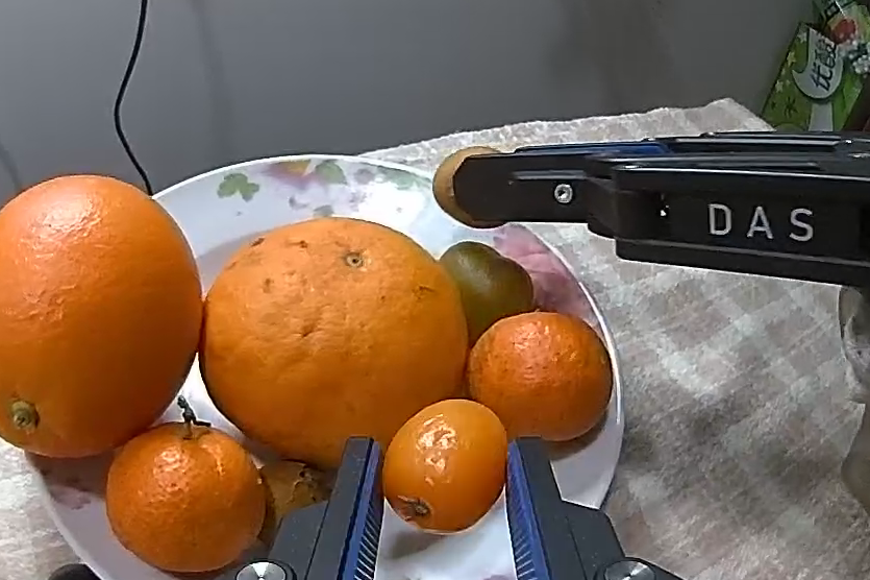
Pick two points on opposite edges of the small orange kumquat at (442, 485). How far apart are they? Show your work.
True size ≈ 2.6 cm
Edges: (437, 534), (451, 399)
Size in the image = √((451 - 437)² + (534 - 399)²) = 136 px
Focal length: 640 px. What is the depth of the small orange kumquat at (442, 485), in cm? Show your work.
Distance from the camera = focal length × true size / size in the image = 640 × 2.6 / 136 = 12.2 cm
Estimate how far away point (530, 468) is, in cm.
11.0
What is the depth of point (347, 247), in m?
0.164
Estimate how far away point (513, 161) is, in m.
0.169
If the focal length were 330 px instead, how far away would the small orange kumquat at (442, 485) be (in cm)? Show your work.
Distance from the camera = focal length × true size / size in the image = 330 × 2.6 / 136 = 6.3 cm
